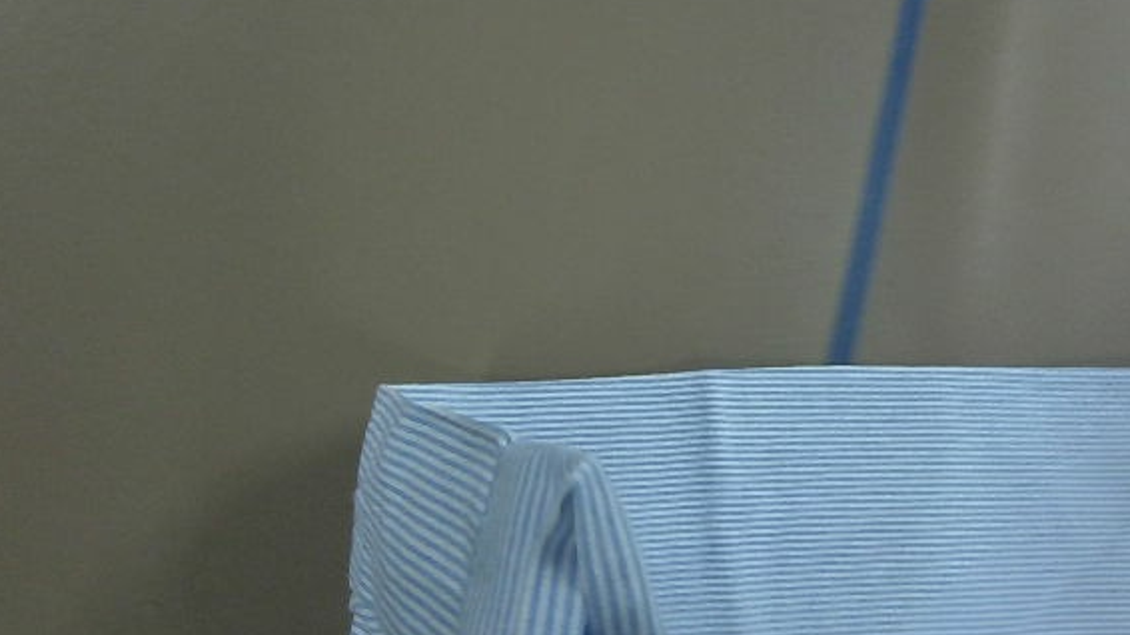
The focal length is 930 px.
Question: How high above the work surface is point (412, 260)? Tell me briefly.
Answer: Relative to the work surface, the height of point (412, 260) is 0.0 cm.

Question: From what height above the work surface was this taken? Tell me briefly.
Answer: The camera is 31.5 cm above the work surface.

